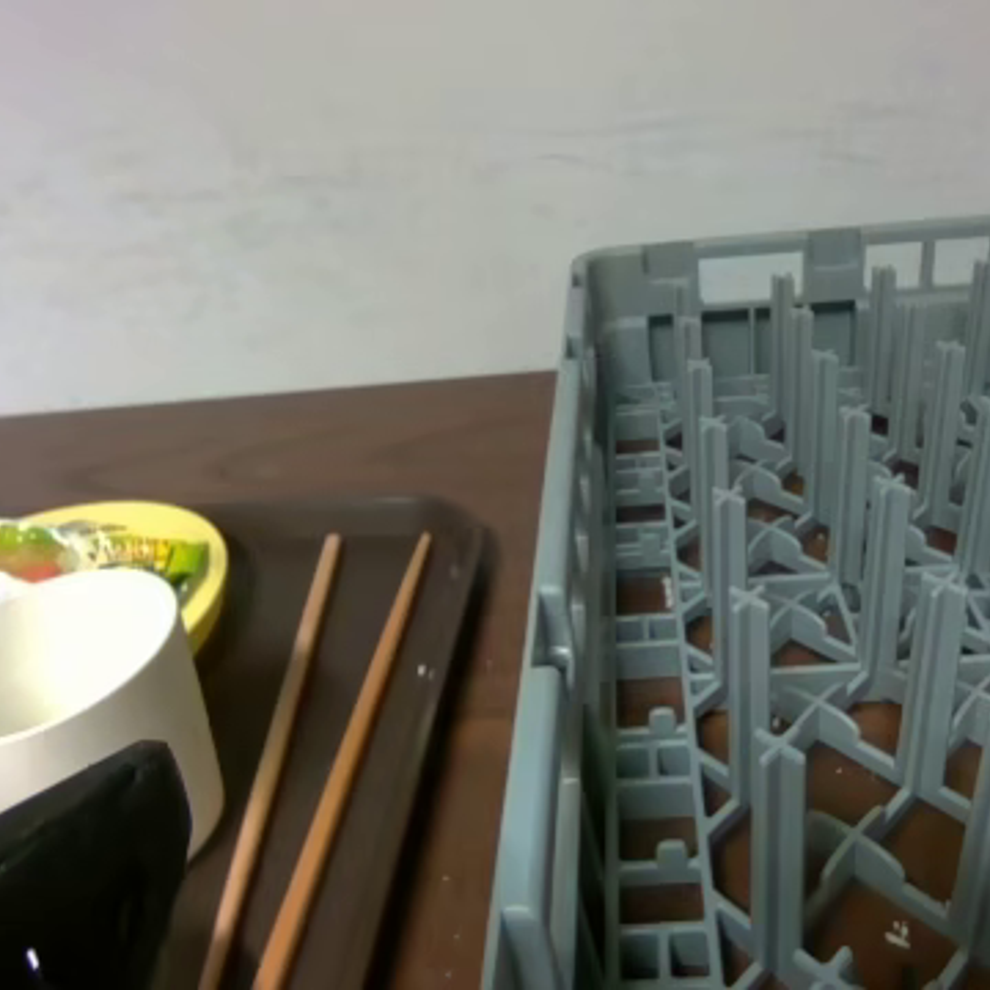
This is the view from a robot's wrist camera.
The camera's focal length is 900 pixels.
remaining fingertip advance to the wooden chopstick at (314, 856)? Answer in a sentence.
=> The approach depth from the fingertips to the wooden chopstick at (314, 856) is about 0.136 metres.
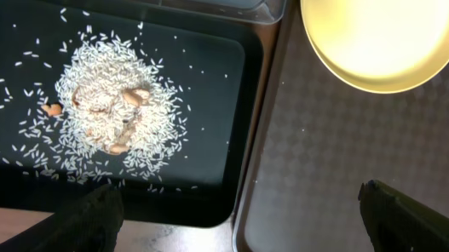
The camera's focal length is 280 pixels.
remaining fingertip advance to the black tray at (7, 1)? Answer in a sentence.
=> The approach depth from the fingertips to the black tray at (7, 1) is about 0.188 metres.
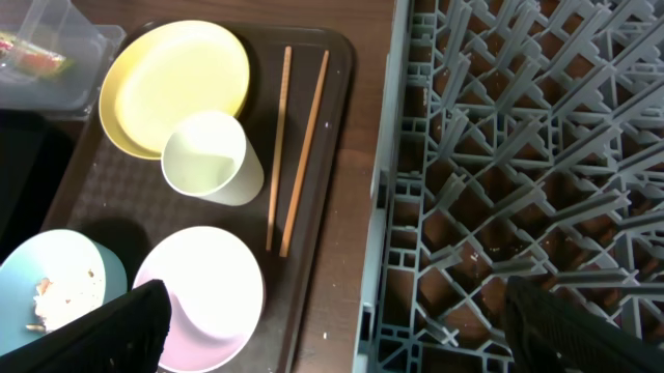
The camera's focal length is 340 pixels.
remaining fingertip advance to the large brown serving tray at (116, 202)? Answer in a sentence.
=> The approach depth from the fingertips to the large brown serving tray at (116, 202) is about 0.259 metres.
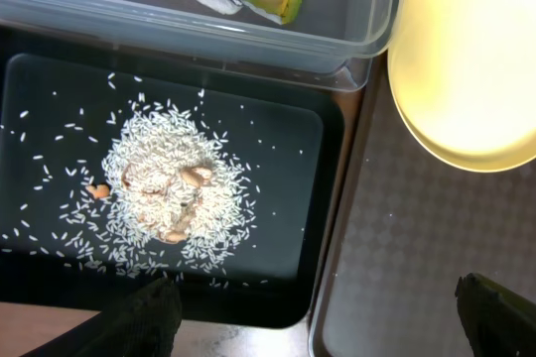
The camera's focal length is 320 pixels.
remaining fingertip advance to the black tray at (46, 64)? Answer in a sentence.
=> The approach depth from the fingertips to the black tray at (46, 64) is about 0.188 metres.
